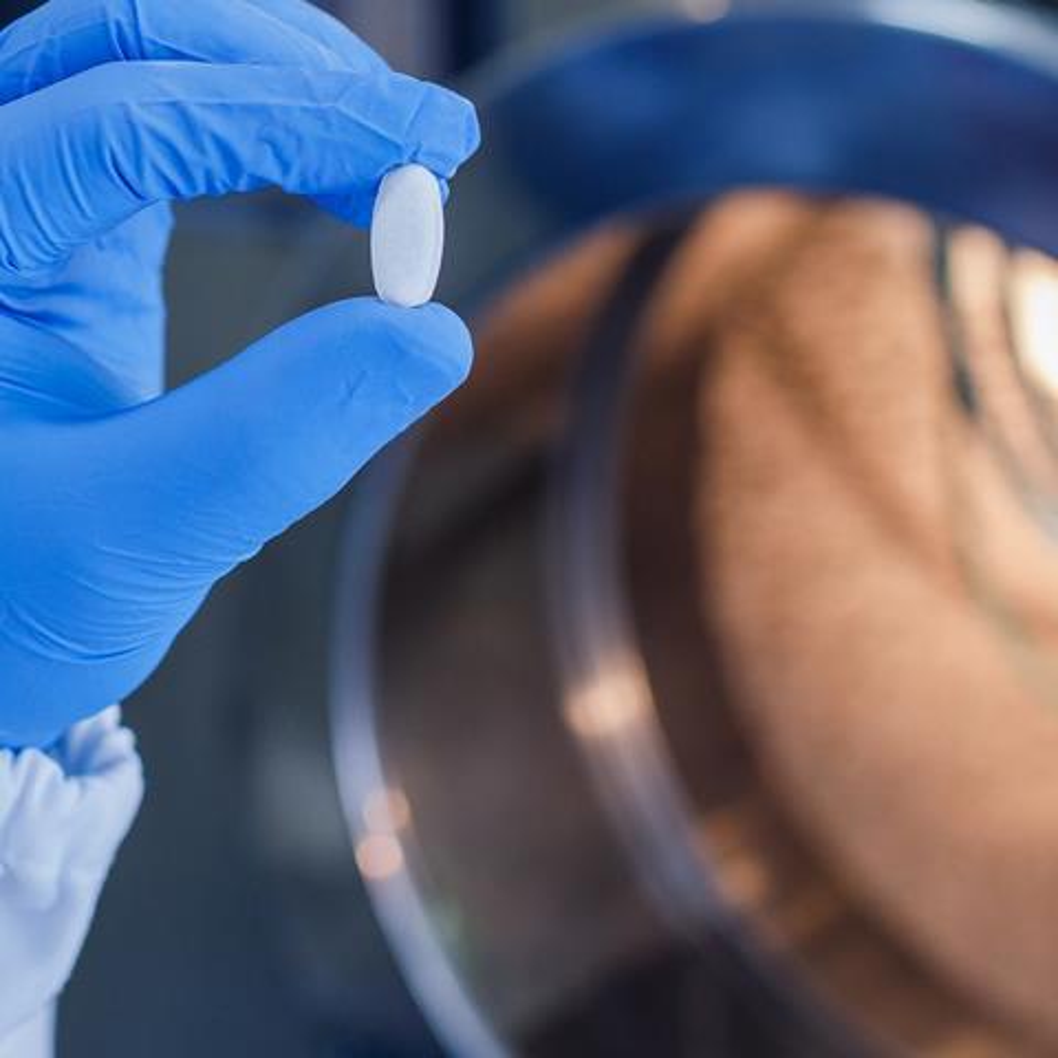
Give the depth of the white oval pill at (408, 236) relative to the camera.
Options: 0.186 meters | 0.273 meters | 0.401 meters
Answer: 0.401 meters
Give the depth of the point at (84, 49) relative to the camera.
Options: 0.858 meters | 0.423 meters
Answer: 0.423 meters
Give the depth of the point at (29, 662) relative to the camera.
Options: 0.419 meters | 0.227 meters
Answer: 0.419 meters
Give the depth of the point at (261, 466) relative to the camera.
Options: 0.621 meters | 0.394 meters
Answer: 0.394 meters
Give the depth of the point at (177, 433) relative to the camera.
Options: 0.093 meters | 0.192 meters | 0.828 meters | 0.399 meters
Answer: 0.399 meters
